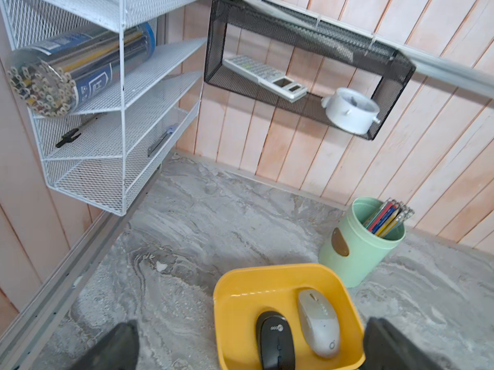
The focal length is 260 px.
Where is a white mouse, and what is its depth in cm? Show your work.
Pixel: (319, 322)
Edges: (301, 326), (337, 320)
Size in the image = √((337 - 301)² + (326 - 320)²) = 36 px
True size ≈ 6.2 cm
Distance = focal length · true size / size in the image = 260 · 6.2 / 36 = 44.8 cm
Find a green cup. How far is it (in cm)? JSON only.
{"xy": [353, 250], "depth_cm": 48.2}
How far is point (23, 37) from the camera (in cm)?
26.8
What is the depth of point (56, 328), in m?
0.386
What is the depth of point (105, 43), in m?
0.317
